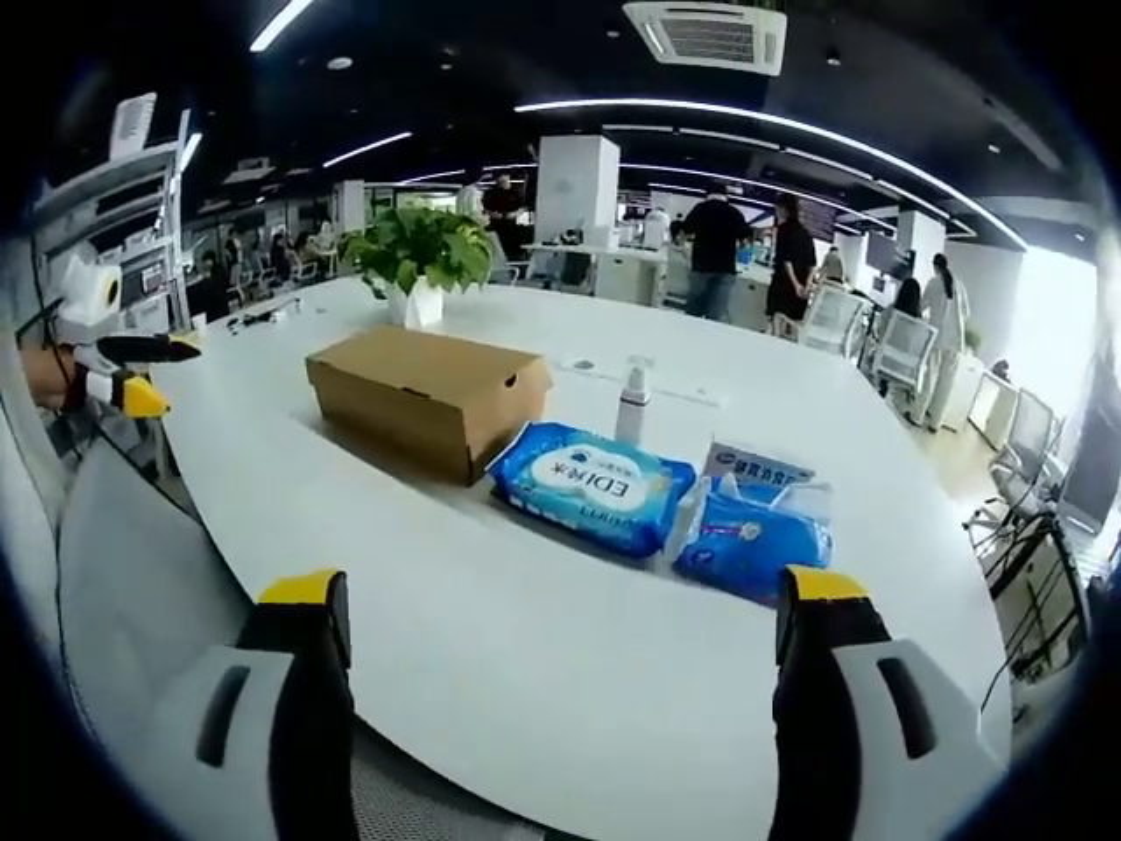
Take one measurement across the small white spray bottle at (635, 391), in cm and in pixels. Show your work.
Actual size: about 8.4 cm
Opposite edges: (625, 442), (641, 364)
Size in pixels = sqrt((641 - 625)^2 + (442 - 364)^2) = 80 px
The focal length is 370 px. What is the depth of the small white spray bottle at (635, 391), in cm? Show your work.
Depth = focal length * actual size / size in pixels = 370 * 8.4 / 80 = 38.9 cm
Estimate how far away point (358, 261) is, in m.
0.71
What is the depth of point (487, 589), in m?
0.26
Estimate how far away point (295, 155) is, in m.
3.48
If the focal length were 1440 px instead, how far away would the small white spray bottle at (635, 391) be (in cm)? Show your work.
Depth = focal length * actual size / size in pixels = 1440 * 8.4 / 80 = 151.2 cm
